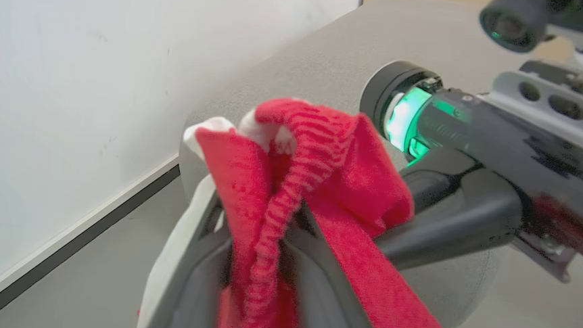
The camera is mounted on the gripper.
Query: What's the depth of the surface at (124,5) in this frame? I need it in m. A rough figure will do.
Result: About 0.60 m.
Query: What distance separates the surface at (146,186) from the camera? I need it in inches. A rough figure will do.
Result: About 32 in.
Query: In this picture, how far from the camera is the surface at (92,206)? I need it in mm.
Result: About 690 mm.
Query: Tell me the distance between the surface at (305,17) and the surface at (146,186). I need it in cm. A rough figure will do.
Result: About 78 cm.
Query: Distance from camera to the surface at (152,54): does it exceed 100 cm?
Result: No.
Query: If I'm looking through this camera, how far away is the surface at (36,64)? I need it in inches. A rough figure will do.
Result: About 20 in.
